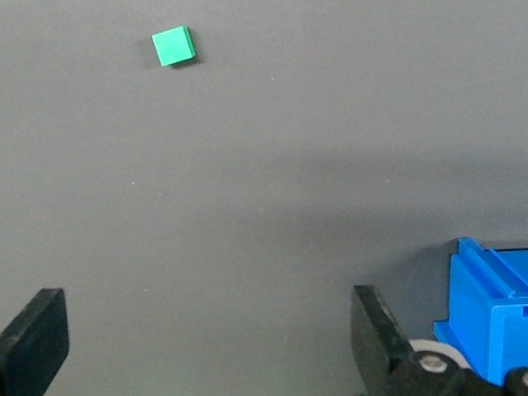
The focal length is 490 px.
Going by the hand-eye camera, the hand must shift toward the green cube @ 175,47 up.
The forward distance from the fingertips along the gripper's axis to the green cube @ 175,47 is 14.8 inches.
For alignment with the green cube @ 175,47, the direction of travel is left.
